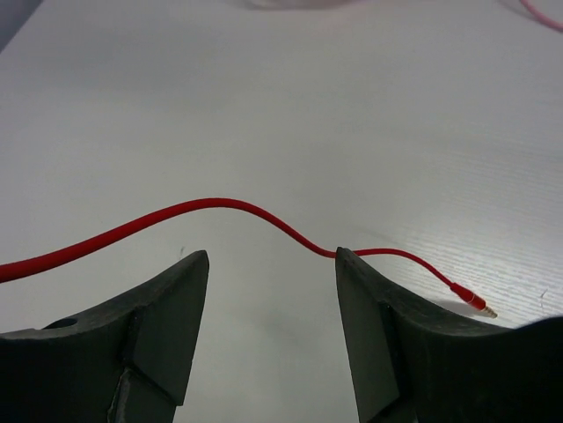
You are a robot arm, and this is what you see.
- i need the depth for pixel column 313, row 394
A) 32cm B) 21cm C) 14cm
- B
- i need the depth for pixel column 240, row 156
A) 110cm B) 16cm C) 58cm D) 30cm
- D
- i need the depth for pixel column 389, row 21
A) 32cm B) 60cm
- A
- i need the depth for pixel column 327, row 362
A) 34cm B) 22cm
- B
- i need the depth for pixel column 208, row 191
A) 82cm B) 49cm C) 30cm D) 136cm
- C
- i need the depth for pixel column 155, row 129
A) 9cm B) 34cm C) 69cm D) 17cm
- B
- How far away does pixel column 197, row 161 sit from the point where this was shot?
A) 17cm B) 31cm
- B
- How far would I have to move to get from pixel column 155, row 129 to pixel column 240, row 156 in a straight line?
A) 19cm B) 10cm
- B
